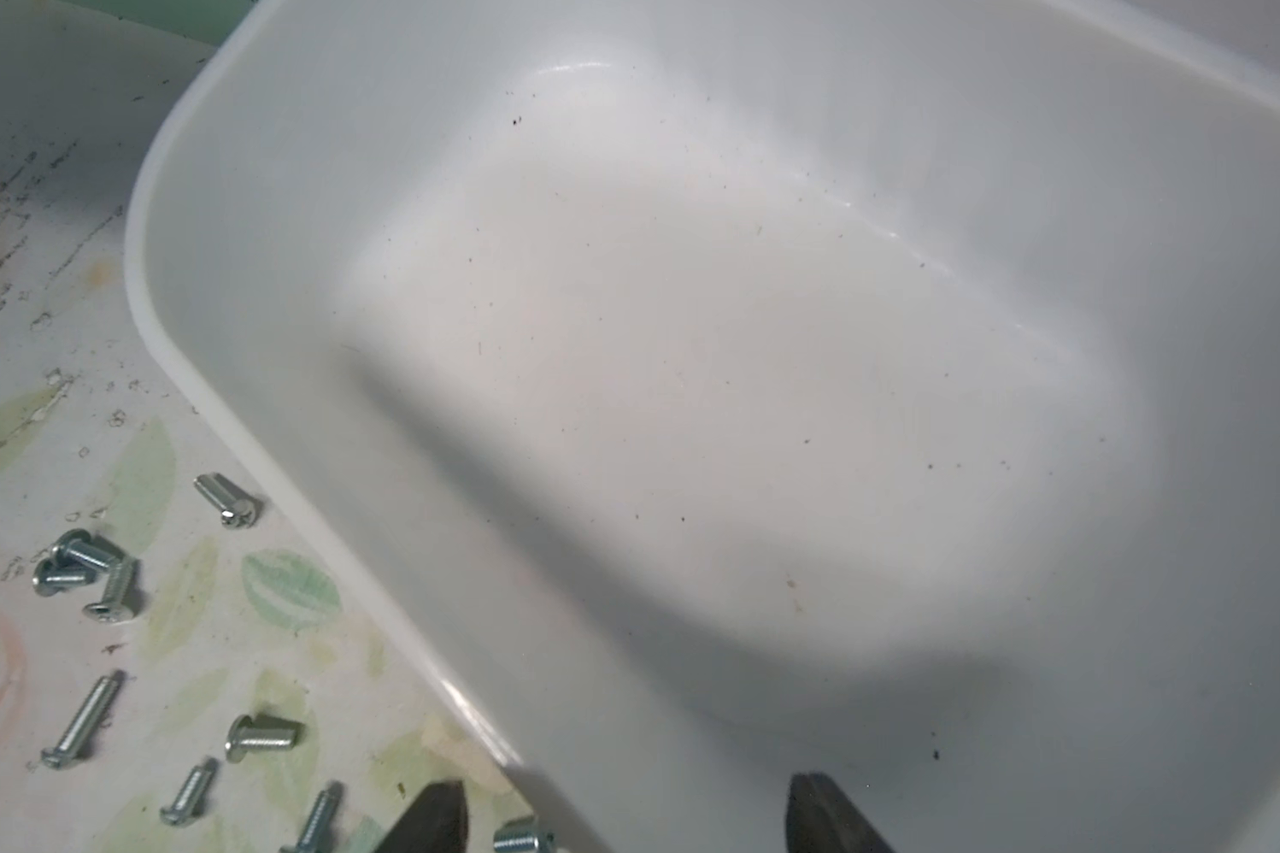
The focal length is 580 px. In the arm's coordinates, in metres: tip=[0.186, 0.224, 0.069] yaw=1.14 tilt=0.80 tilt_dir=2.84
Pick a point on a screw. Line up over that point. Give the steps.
Screw: pixel (58, 755)
Where the gripper would land: (637, 757)
Offset right in the picture: about -0.164 m
Offset up in the picture: about -0.003 m
Picture right, in the arm's axes = (cos(yaw), sin(yaw)) = (cos(1.14), sin(1.14)) = (0.418, 0.909)
Picture up, in the arm's axes = (-sin(yaw), cos(yaw)) = (-0.909, 0.418)
Move = offset right * picture right + offset up * picture up = -0.164 * (0.418, 0.909) + (-0.003) * (-0.909, 0.418) = (-0.066, -0.150) m
Goal = tip + move = (0.186, 0.224) + (-0.066, -0.150) = (0.120, 0.074) m
Distance to move = sqrt((-0.066)^2 + (-0.150)^2) = 0.164 m
Lined up before moving (within 0.02 m)? 0.164 >= 0.02, so no
